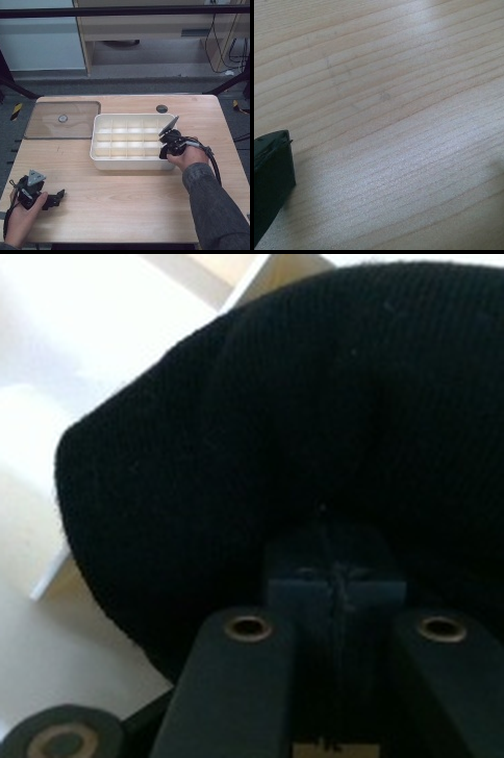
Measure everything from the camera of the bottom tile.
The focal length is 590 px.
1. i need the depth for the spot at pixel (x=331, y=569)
approx. 3.2 inches
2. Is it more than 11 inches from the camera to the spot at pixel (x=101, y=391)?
no
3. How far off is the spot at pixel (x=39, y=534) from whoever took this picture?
approx. 5.1 inches
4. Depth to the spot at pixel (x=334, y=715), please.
approx. 3.2 inches
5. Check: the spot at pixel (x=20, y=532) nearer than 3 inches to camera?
no
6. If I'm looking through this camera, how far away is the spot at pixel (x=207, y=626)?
approx. 2.9 inches
